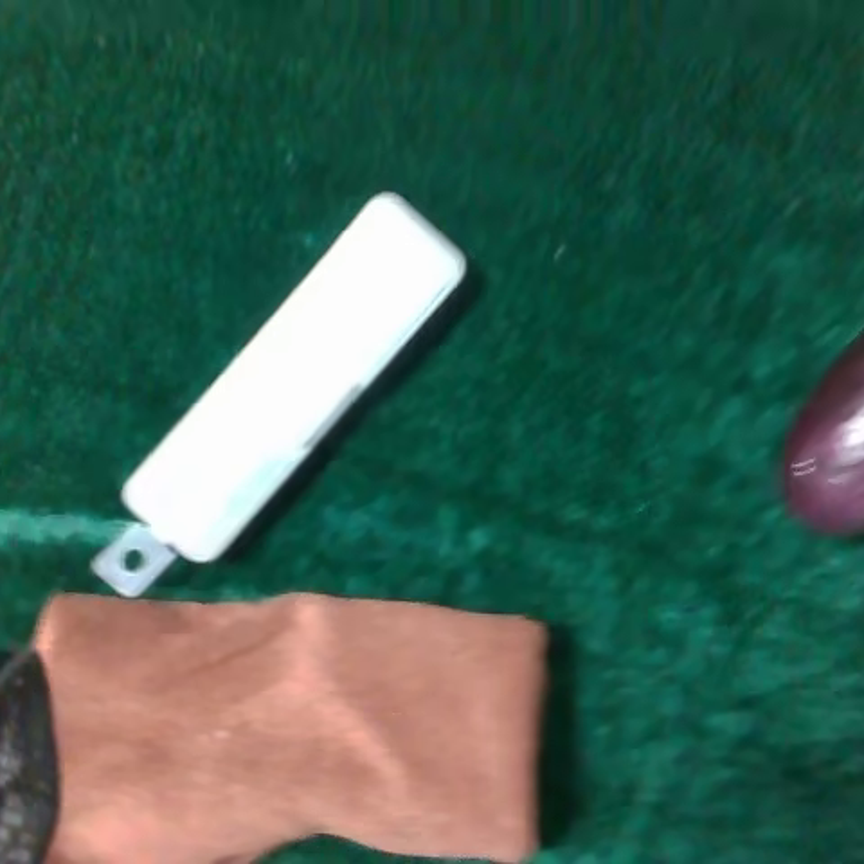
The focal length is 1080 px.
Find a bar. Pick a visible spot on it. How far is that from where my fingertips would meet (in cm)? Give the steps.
Where the fingertips would meet: pixel (477, 716), depth ≈ 12.0 cm
Bar: pixel (296, 380), depth ≈ 33.2 cm
Forward = object depth − fingertip depth = 33.2 − 12.0 = 21.2 cm
Right of the fingertips ≈ -4.7 cm
Down from the fingertips ≈ -4.8 cm
Distance = √(forward² + right² + down²) = √(21.2² + (-4.7)² + (-4.8)²) = 22.2 cm
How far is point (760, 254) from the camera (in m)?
0.338
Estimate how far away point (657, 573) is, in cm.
35.1
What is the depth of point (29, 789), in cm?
10.6
